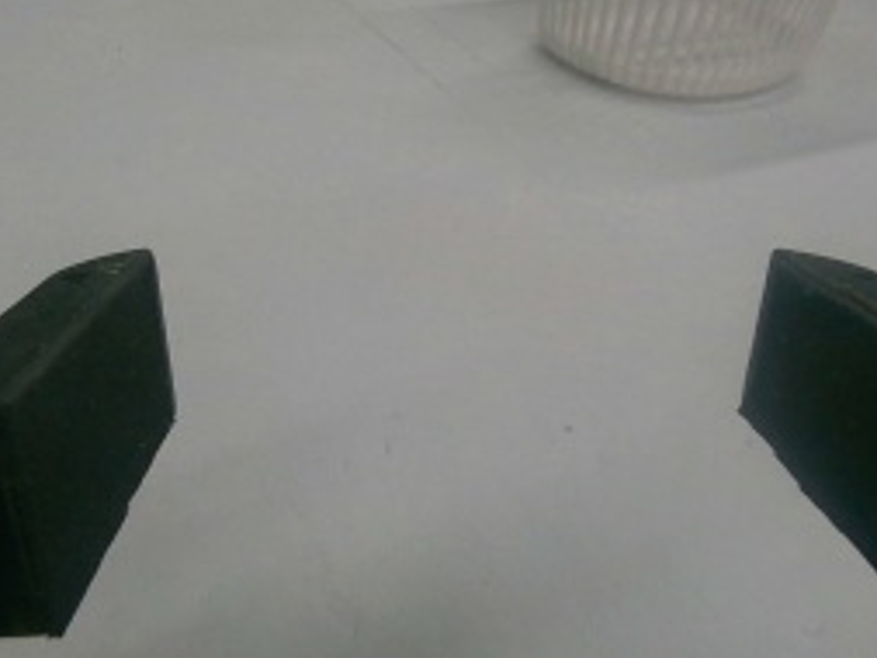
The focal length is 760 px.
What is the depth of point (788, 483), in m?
0.167
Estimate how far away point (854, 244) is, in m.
0.242
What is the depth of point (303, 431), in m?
0.164
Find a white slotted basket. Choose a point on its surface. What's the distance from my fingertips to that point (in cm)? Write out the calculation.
Where the fingertips would meet: at (456, 311), depth: about 10.8 cm
White slotted basket: at (684, 8), depth: about 27.8 cm
Ahead = object depth - fingertip depth = 27.8 - 10.8 = 17.0 cm
Right of the fingertips: about 9.2 cm
Down from the fingertips: about -12.0 cm
Total distance = sqrt(ahead^2 + right^2 + down^2) = sqrt(17.0^2 + 9.2^2 + (-12.0)^2) = 22.8 cm
